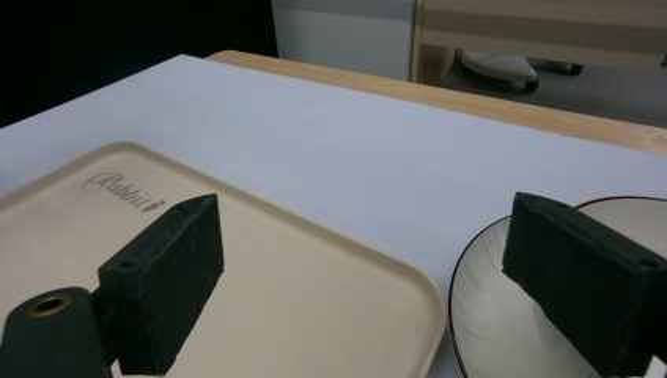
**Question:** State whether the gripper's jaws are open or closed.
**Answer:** The gripper's jaws are open, with a wide gap between them.

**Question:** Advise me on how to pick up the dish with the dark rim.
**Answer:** Grip it gently by the rim.

**Question:** does the white saucer seen at (x=486, y=314) sit closer to the lens than pixel (x=423, y=180) does
**Answer:** yes

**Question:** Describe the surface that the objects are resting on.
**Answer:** They are on a table with a smooth, pale white-lavender top.

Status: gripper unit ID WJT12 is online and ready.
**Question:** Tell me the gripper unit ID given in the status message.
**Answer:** The gripper unit ID is WJT12.

